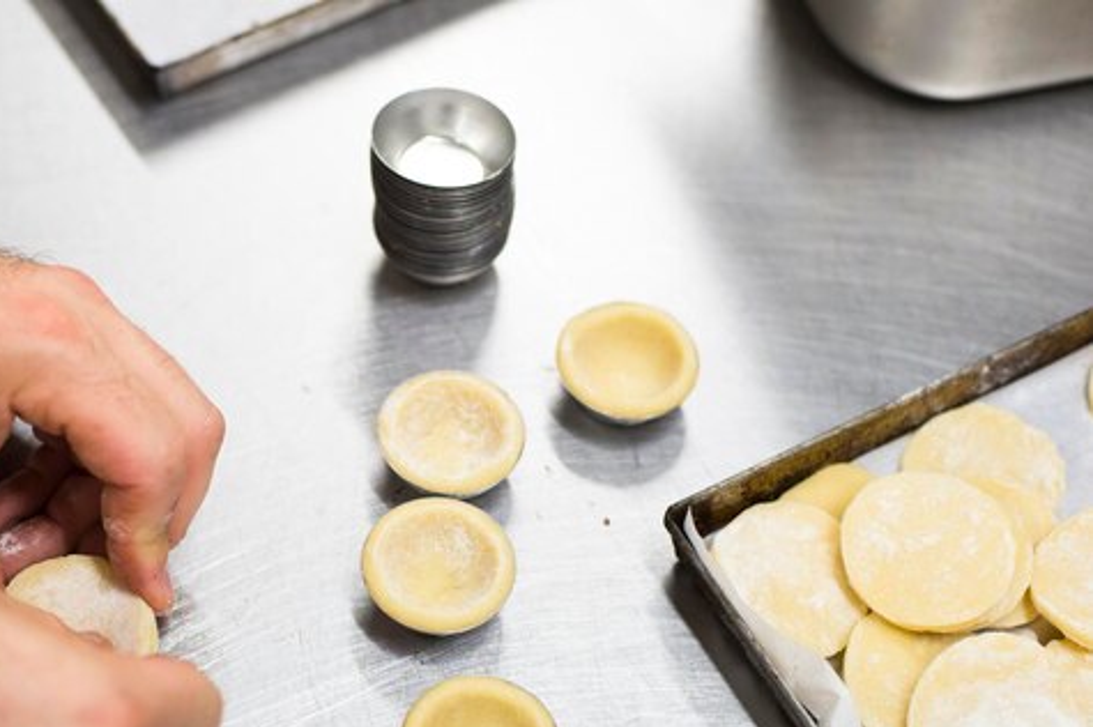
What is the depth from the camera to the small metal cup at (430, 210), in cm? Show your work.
Edge pixels: (443, 87), (443, 285)
Physical size parallel to the image plane ≈ 7.4 cm
Size in pixels = 285 - 87 = 198 px
Focal length ≈ 2140 px
Depth = focal length * physical size / size in pixels = 2140 * 7.4 / 198 = 80.0 cm
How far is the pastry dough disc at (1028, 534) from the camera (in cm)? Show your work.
Edge pixels: (1008, 481), (1010, 628)
Physical size parallel to the image plane ≈ 5.1 cm
Size in pixels = sqrt((1010 - 1008)^2 + (628 - 481)^2) = 147 px
Depth = focal length * physical size / size in pixels = 2140 * 5.1 / 147 = 74.2 cm
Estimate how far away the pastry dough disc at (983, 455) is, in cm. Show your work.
Edge pixels: (907, 443), (1066, 480)
Physical size parallel to the image plane ≈ 5.8 cm
Size in pixels = sqrt((1066 - 907)^2 + (480 - 443)^2) = 163 px
Depth = focal length * physical size / size in pixels = 2140 * 5.8 / 163 = 76.1 cm
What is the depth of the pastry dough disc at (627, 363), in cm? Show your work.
Edge pixels: (555, 363), (699, 363)
Physical size parallel to the image plane ≈ 5.3 cm
Size in pixels = 699 - 555 = 144 px
Depth = focal length * physical size / size in pixels = 2140 * 5.3 / 144 = 78.8 cm
